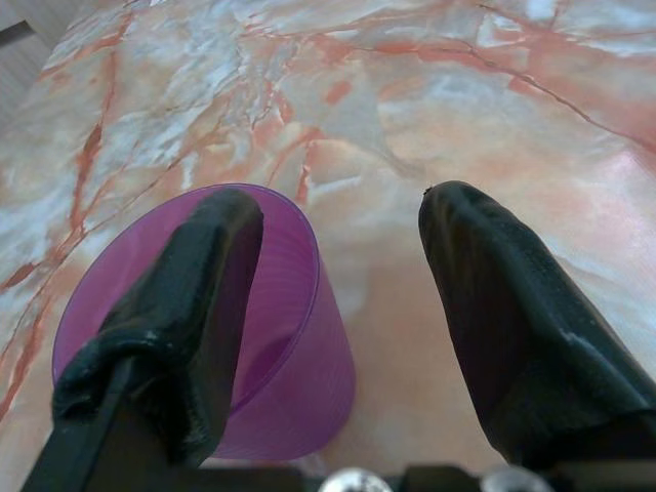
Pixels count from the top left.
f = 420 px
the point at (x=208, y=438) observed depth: 67 millimeters
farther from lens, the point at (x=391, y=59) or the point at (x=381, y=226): the point at (x=391, y=59)
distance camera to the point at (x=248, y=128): 289 millimeters
